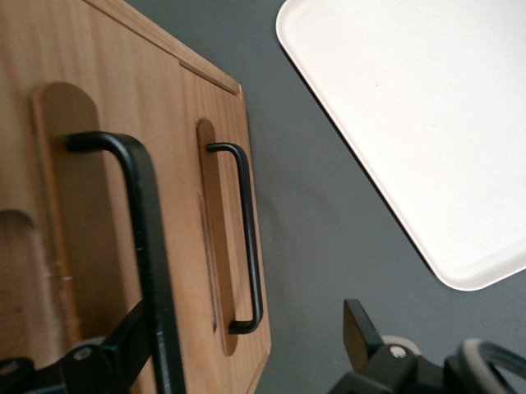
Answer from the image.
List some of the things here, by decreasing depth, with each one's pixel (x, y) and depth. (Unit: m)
- white tray: [429, 96]; 0.346 m
- wooden cabinet: [68, 274]; 0.115 m

